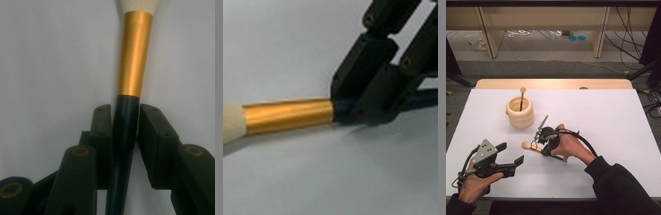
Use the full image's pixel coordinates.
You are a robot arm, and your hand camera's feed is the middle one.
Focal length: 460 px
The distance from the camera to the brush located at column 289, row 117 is 9.0 inches.
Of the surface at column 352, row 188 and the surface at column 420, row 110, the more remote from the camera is the surface at column 420, row 110.
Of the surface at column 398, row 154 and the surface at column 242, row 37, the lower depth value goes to the surface at column 398, row 154.
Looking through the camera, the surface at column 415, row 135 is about 9.9 inches away.
